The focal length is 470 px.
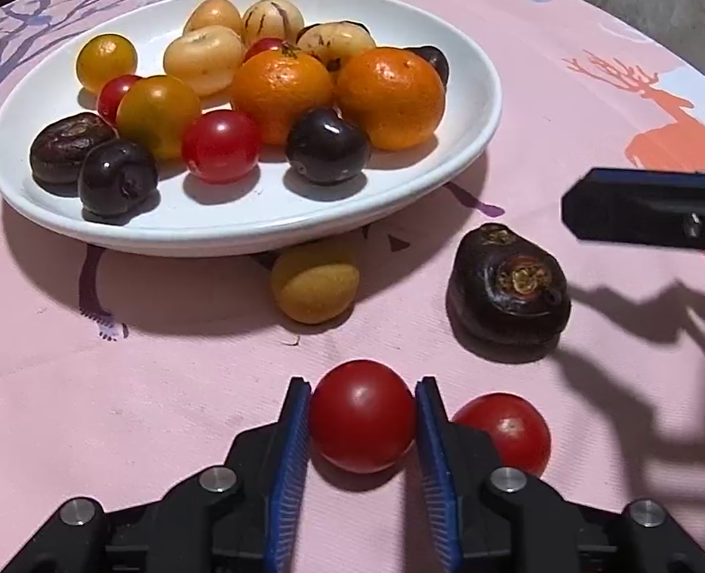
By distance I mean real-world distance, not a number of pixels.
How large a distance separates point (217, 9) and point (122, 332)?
0.640 feet

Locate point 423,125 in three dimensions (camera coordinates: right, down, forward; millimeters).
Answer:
(29, -66, 181)

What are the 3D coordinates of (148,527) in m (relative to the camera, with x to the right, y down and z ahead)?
(-0.037, 0.043, 0.070)

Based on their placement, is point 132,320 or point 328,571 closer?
point 328,571

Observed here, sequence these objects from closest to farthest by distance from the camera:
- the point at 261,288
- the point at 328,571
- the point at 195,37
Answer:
the point at 328,571 < the point at 261,288 < the point at 195,37

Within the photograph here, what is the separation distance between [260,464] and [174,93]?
152 mm

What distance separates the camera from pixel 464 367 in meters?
0.149

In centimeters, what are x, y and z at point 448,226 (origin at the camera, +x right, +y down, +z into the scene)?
(4.0, -2.5, 18.8)

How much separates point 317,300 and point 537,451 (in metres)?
0.079

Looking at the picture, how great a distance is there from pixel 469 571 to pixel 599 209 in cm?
9.6

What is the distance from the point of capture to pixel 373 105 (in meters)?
0.174

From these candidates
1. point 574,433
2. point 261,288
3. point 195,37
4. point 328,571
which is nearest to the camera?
point 328,571

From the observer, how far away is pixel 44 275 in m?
0.160

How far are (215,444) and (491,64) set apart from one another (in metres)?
0.208

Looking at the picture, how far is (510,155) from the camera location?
22.3 cm

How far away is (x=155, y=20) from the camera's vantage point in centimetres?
25.8

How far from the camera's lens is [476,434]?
0.307 ft

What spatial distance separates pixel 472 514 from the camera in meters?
0.073

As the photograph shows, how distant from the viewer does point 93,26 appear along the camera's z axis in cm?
32.5

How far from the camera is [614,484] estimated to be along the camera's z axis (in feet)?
0.403

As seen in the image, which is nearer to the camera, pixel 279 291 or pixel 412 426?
pixel 412 426

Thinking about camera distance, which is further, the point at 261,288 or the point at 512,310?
the point at 261,288

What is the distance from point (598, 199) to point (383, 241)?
0.088 m
